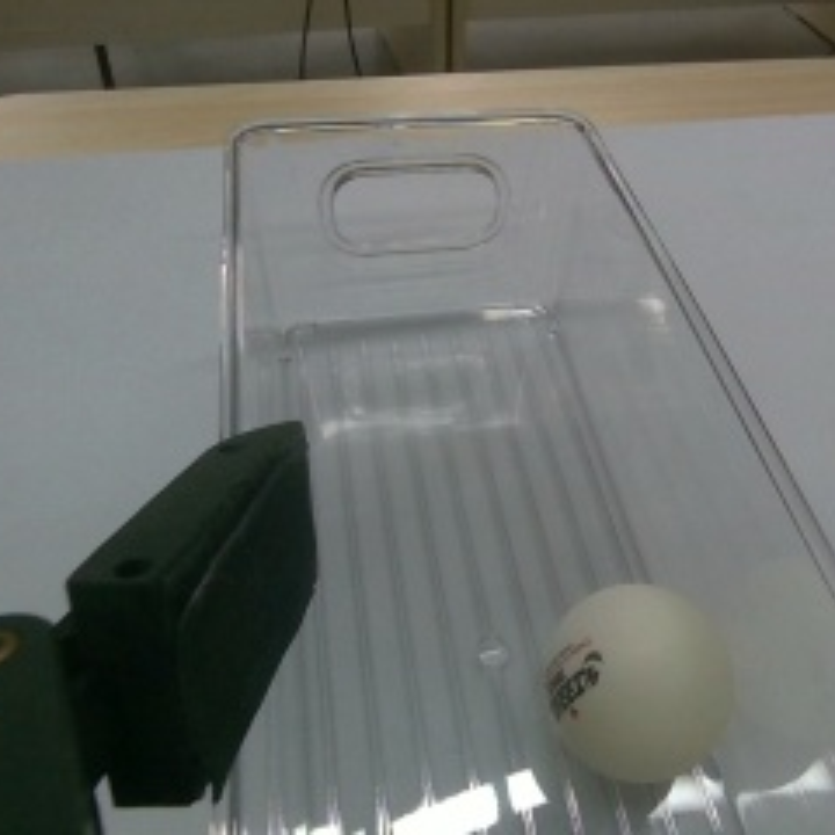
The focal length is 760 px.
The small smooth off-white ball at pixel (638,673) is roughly 38 millimetres across.
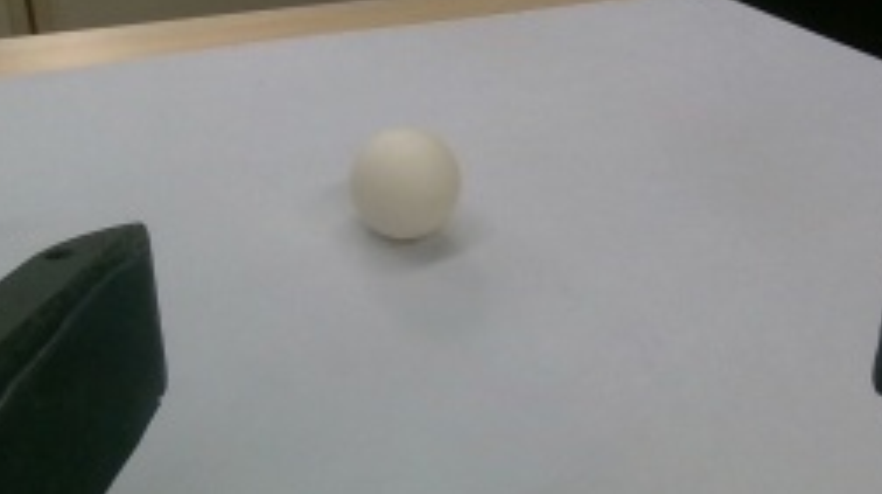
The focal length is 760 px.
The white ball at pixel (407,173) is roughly 38 millimetres across.
